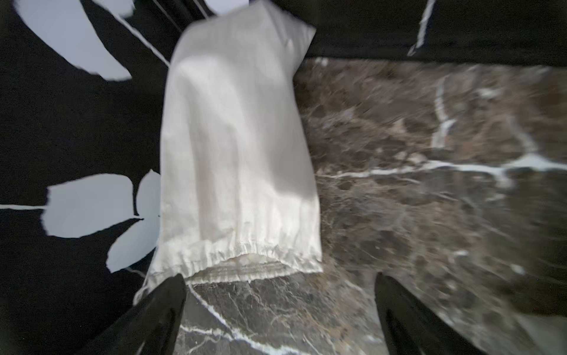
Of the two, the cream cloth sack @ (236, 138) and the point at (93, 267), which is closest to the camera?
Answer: The cream cloth sack @ (236, 138)
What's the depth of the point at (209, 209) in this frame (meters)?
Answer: About 0.195 meters
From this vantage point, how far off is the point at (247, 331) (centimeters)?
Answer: About 21.4 centimeters
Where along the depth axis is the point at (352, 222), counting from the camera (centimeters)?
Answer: About 20.3 centimeters
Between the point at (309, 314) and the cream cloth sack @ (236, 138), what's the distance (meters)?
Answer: About 0.181 meters
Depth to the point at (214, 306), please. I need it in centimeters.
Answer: About 23.2 centimeters
